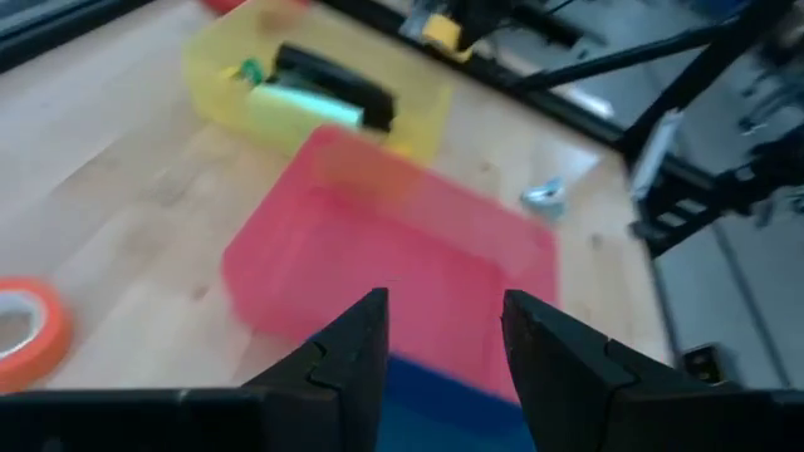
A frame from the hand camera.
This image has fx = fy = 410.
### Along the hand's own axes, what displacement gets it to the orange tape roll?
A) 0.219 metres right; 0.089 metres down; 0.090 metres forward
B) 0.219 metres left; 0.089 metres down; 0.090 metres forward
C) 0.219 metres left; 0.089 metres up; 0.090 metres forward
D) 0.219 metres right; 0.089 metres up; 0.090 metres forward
B)

